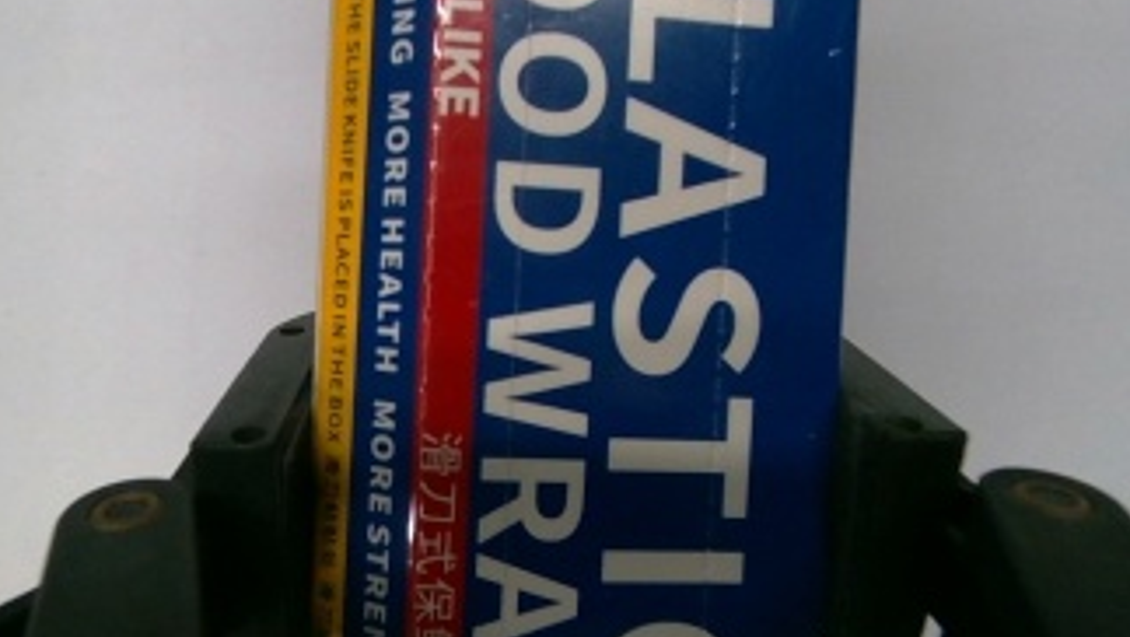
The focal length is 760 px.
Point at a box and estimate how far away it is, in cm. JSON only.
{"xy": [596, 43], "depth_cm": 6.3}
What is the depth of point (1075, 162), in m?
0.17
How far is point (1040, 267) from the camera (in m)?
0.17
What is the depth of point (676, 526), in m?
0.06
